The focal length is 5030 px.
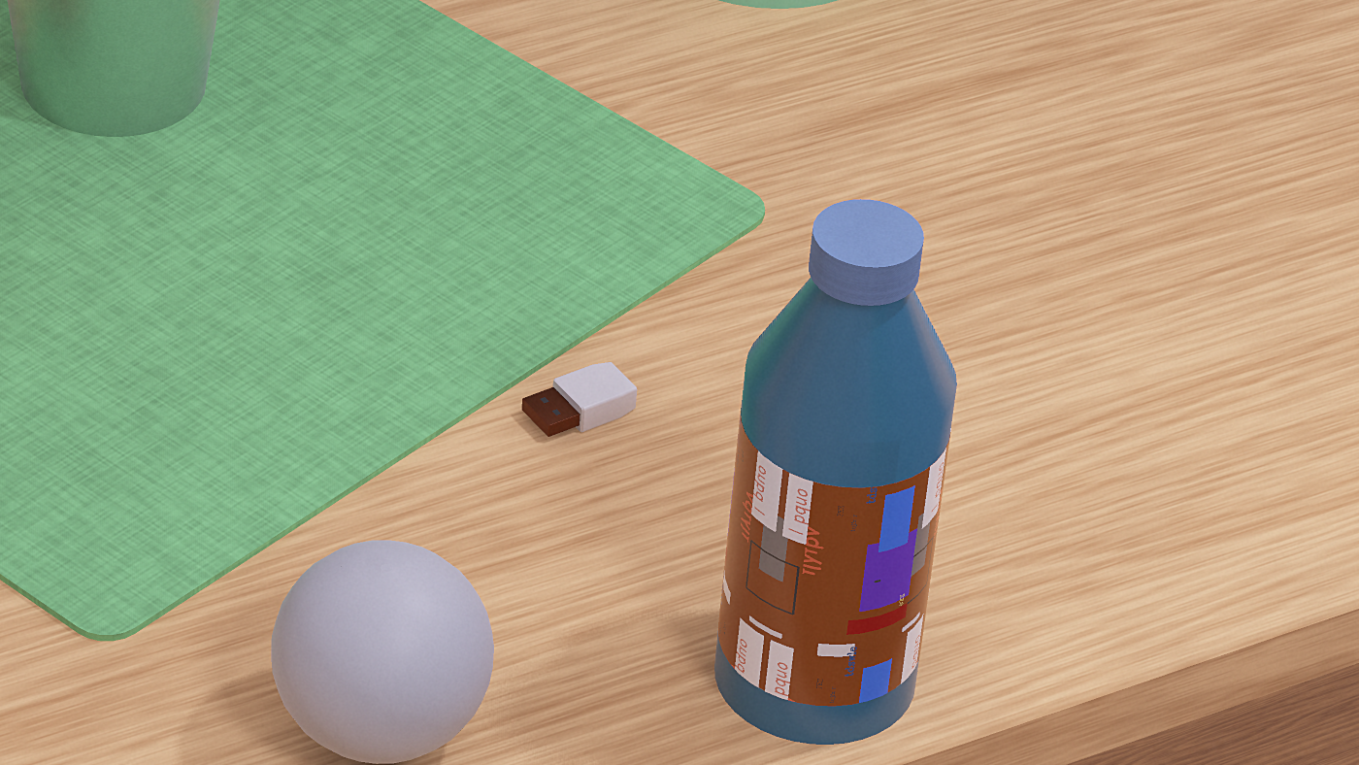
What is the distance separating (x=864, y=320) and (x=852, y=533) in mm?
64

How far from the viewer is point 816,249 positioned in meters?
1.345

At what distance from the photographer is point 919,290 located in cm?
159.4

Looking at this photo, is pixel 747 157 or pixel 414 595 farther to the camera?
pixel 747 157

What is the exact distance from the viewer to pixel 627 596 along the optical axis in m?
1.470

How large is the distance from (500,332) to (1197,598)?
234 millimetres

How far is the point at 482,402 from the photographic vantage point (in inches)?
60.31

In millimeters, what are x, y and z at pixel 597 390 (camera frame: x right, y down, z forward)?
(-25, 3, 1527)

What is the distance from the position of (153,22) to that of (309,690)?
0.985 ft

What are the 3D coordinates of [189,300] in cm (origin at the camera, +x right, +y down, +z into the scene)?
(-15.2, -2.5, 155.9)

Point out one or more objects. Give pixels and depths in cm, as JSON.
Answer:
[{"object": "plug", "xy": [581, 400], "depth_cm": 152.3}]

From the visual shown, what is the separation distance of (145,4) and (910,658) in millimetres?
345

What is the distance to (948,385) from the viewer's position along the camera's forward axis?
1.372m

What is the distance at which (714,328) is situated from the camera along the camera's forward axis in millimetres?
1571

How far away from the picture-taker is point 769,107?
65.54 inches

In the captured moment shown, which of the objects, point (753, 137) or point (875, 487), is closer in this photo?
point (875, 487)

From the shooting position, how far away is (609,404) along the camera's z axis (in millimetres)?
1526

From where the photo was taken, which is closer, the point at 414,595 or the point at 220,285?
the point at 414,595
